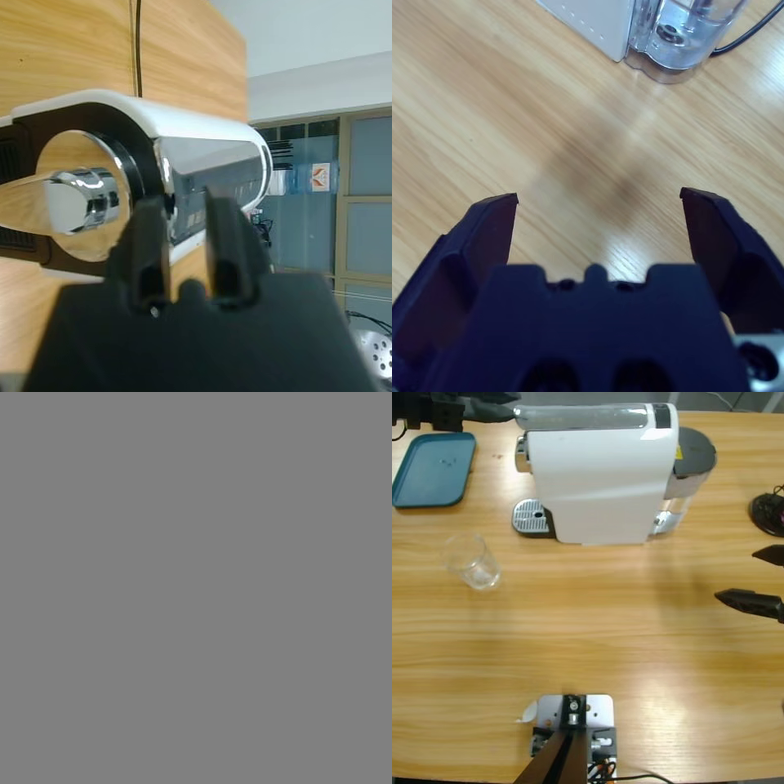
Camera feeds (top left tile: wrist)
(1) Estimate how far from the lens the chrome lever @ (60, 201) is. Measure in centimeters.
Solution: 12.2cm.
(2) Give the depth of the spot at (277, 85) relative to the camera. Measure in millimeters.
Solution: 1792mm.
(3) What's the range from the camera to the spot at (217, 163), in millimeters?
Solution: 174mm.
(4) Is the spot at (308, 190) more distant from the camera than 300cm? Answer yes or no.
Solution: No.
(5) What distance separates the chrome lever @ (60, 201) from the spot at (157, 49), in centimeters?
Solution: 45.4cm.
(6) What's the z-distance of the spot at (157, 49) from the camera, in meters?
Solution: 0.502m.
